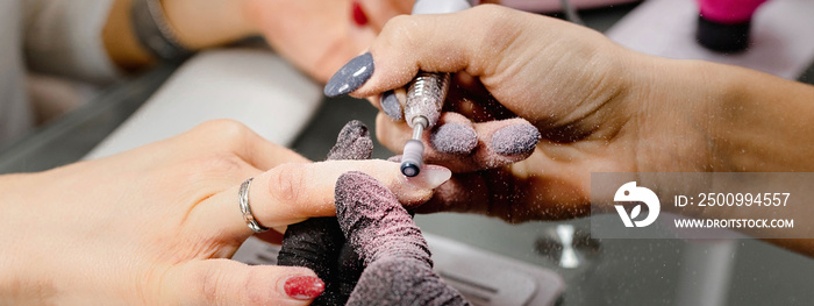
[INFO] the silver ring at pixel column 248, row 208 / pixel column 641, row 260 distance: 14.2 cm
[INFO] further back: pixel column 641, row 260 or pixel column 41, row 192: Pixel column 41, row 192
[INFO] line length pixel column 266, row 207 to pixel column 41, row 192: 12.8 cm
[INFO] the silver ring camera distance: 30.1 cm
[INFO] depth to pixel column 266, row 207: 29.3 cm
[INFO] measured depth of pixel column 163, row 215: 32.8 cm
